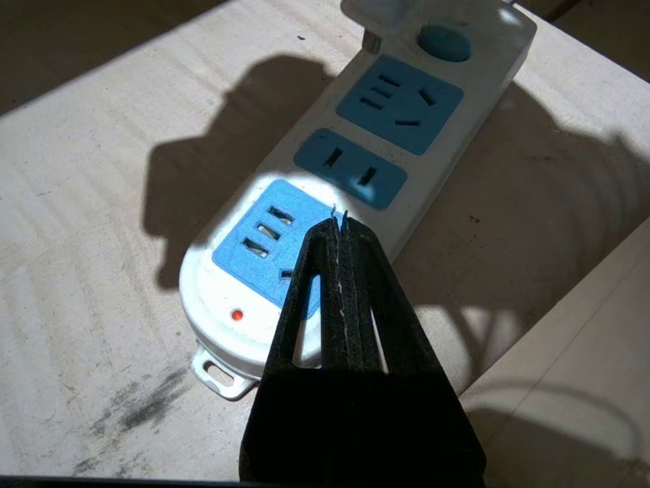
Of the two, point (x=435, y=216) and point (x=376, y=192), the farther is point (x=435, y=216).
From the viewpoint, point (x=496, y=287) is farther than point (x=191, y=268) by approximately 40 millimetres.
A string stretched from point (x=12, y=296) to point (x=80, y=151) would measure 64 millimetres.
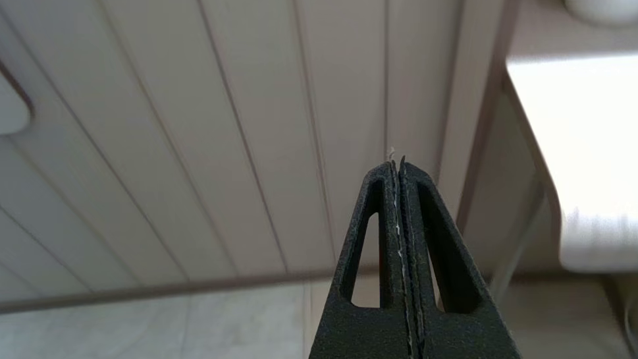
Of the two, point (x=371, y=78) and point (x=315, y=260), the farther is point (x=315, y=260).
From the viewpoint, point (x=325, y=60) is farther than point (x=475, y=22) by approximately 152 millimetres.
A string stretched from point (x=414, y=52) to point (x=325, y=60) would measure 134 millimetres.
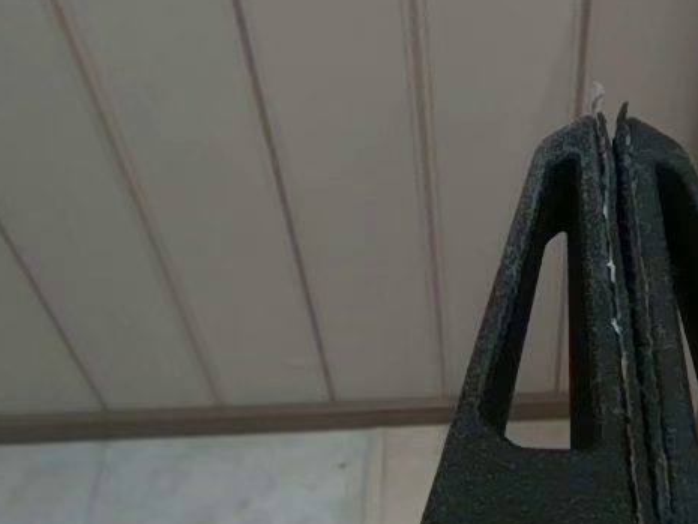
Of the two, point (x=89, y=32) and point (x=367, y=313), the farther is point (x=367, y=313).
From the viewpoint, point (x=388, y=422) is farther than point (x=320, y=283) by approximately 192 millimetres.
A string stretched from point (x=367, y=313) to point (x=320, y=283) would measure 69 millimetres.
